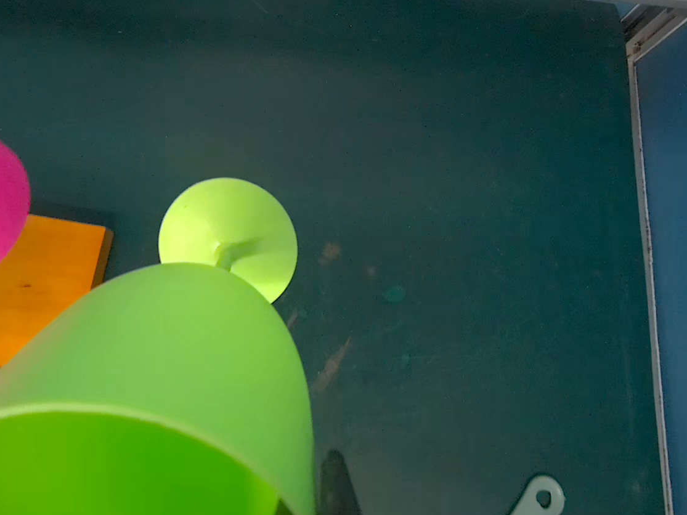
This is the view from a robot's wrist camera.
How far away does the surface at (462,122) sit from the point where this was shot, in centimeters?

42.2 cm.

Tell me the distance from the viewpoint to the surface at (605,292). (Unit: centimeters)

40.7 cm.

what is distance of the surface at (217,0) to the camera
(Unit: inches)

16.3 in.

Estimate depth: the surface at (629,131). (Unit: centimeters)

44.1 cm.

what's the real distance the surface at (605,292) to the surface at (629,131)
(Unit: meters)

0.159 m.

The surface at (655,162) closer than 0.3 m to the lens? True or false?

False.

